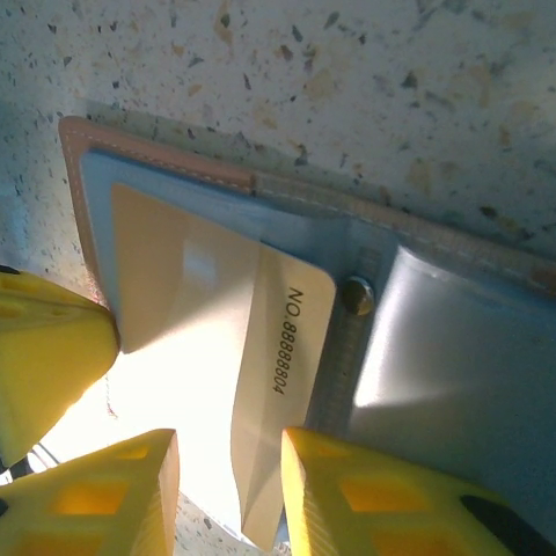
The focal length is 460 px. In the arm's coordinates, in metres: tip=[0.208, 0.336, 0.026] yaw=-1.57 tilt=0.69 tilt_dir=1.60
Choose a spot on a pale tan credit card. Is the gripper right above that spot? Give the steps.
Pale tan credit card: at (188, 290)
Going straight down, the gripper lands at: (255, 427)
Offset right in the picture ≈ -0.018 m
Offset up in the picture ≈ 0.028 m
Picture right, in the arm's axes = (cos(yaw), sin(yaw)) = (cos(-1.57), sin(-1.57)) = (0.001, -1.000)
Picture up, in the arm's axes = (-sin(yaw), cos(yaw)) = (1.000, 0.001)
Move = offset right × picture right + offset up × picture up = -0.018 × (0.001, -1.000) + 0.028 × (1.000, 0.001) = (0.028, 0.018) m
New position = tip + move = (0.208, 0.336) + (0.028, 0.018) = (0.236, 0.354) m
Distance to move = √(0.028² + 0.018²) = 0.033 m
Lined up (within 0.02 m)? 0.033 ≥ 0.02, so no
